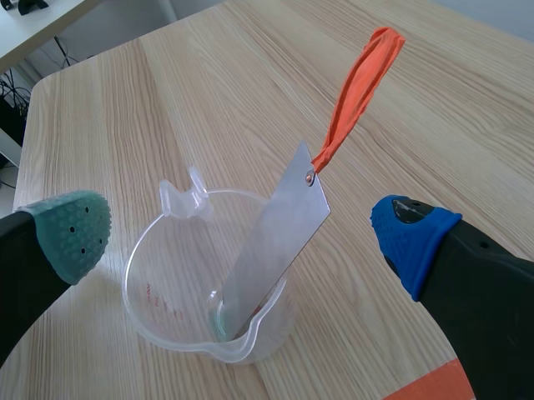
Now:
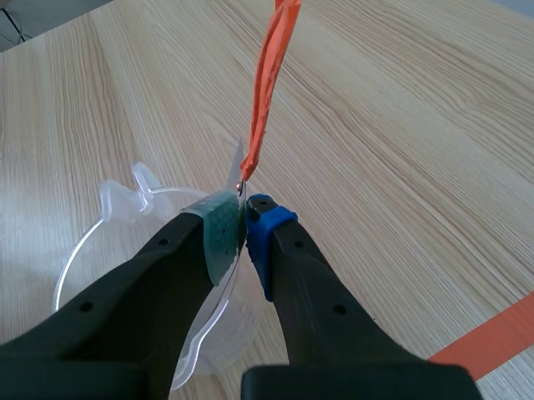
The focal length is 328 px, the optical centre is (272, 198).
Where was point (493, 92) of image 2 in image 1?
[518, 117]
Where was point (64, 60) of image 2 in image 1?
[115, 77]
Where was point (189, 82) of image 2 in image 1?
[230, 100]
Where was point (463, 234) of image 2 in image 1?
hidden
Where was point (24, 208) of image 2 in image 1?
hidden
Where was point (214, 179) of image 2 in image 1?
[253, 187]
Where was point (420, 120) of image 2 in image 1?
[448, 140]
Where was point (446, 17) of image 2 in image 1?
[473, 50]
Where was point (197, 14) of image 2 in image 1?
[238, 41]
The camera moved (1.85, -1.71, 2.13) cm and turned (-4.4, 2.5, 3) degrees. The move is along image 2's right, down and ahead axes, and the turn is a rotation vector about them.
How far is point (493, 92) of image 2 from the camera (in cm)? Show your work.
Match in image 1: (518, 117)
Lens distortion: too large to triangulate
Depth: about 28.2 cm
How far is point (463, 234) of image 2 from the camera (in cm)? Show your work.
Match in image 1: hidden, so can't triangulate
Depth: about 22.1 cm
